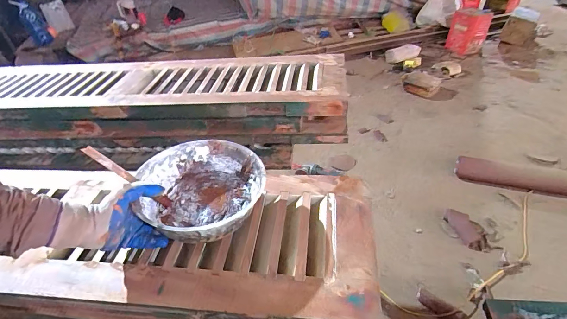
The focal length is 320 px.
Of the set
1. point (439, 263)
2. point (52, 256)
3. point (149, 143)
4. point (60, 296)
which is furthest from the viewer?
point (439, 263)

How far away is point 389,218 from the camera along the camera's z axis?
4.984 ft

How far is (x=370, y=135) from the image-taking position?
2104mm

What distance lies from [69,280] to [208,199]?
237 mm

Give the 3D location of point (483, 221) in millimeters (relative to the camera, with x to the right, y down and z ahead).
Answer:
(922, 285, 1470)

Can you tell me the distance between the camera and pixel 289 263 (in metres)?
0.486

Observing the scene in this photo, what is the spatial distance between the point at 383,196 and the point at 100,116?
1310 millimetres

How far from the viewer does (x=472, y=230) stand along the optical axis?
143.0 cm

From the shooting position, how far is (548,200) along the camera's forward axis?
1571mm

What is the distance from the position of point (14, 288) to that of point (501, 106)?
273.8 cm

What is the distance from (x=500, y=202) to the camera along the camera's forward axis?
158.5cm

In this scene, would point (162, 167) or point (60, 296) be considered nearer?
point (60, 296)

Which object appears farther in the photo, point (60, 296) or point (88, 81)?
point (88, 81)

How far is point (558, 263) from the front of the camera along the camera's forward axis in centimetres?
129.7

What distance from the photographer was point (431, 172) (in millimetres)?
1748

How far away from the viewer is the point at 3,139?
92.9 centimetres

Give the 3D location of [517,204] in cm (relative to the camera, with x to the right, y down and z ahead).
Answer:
(114.6, 22.1, 156.6)

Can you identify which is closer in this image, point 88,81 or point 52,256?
point 52,256

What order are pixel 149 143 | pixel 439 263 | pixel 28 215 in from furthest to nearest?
pixel 439 263
pixel 149 143
pixel 28 215

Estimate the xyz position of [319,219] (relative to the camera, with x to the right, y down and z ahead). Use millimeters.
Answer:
(61, 101, 539)

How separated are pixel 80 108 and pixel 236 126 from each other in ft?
1.357

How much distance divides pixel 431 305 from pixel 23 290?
125.1 centimetres

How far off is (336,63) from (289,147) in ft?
0.900
